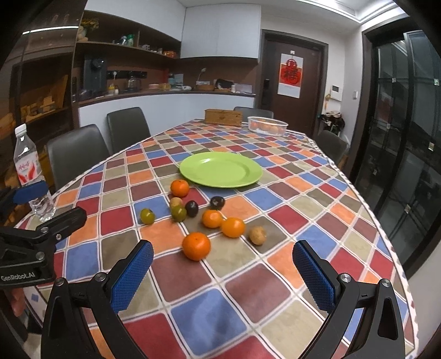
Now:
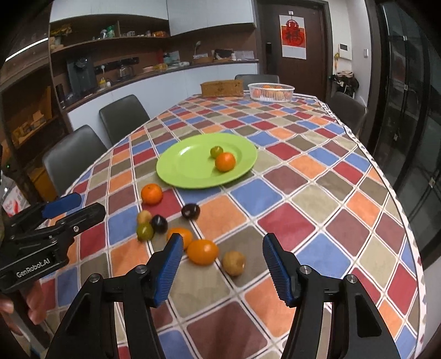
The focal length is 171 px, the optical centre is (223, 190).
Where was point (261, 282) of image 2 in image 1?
[277, 251]
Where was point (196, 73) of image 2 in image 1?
[196, 99]
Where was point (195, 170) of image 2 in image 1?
[213, 176]
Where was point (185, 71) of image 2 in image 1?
[186, 95]
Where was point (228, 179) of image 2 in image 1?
[241, 185]
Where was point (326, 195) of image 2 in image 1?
[314, 203]
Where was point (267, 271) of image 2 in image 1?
[281, 243]
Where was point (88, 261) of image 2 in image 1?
[112, 237]
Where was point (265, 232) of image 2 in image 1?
[274, 221]
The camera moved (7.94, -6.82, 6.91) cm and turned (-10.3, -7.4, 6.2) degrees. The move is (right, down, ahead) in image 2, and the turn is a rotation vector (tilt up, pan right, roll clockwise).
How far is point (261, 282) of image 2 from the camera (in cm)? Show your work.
In image 1: (277, 251)
Lens distortion: too large to triangulate
Depth by eye ≈ 17.5 cm
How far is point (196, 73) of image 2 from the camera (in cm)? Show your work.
In image 1: (196, 99)
Lens distortion: too large to triangulate
Depth by eye ≈ 169.5 cm
